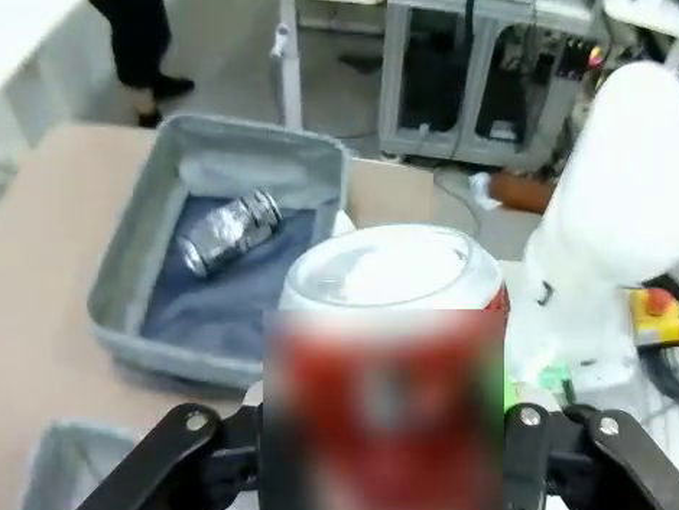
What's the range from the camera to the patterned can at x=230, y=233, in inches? 22.1 inches
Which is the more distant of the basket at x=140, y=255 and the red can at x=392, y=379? The basket
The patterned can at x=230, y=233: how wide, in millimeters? 60 millimeters
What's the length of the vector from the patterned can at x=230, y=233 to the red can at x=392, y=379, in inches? 19.5 inches
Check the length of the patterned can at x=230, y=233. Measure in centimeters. 12.0 centimeters
